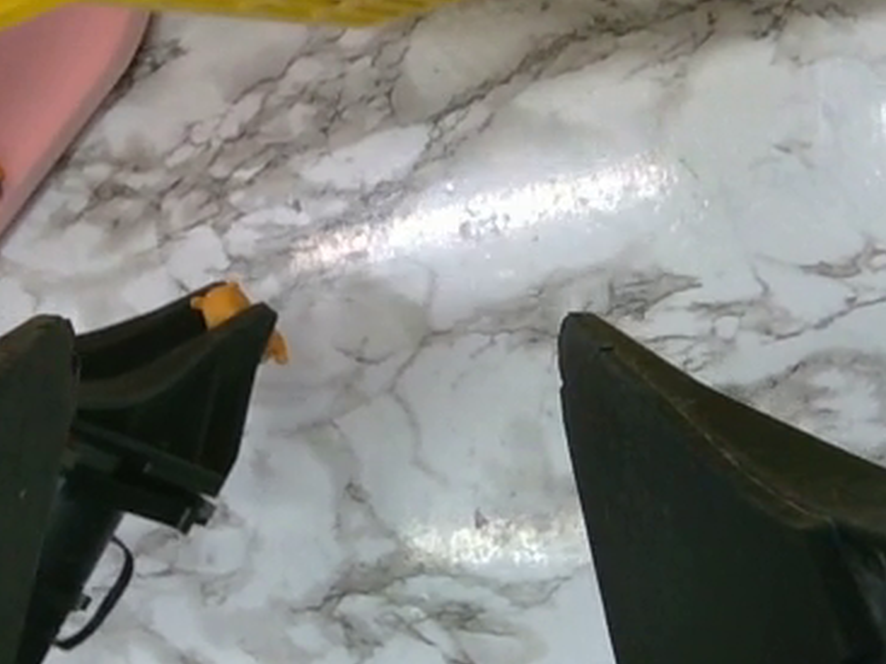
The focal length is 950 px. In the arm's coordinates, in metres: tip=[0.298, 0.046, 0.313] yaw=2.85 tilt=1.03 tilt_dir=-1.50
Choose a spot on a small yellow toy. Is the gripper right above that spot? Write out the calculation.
Small yellow toy: pixel (218, 303)
Where the gripper would land: (700, 283)
Offset right in the picture: about -0.201 m
Offset up in the picture: about -0.007 m
Picture right, in the arm's axes = (cos(yaw), sin(yaw)) = (cos(2.85), sin(2.85)) = (-0.958, 0.287)
Picture up, in the arm's axes = (-sin(yaw), cos(yaw)) = (-0.287, -0.958)
Move = offset right * picture right + offset up * picture up = -0.201 * (-0.958, 0.287) + (-0.007) * (-0.287, -0.958) = (0.195, -0.051) m
Target = tip + move = (0.298, 0.046) + (0.195, -0.051) = (0.493, -0.005) m
Distance to move = sqrt(0.195^2 + (-0.051)^2) = 0.202 m
Lined up (within 0.02 m)? 0.202 >= 0.02, so no
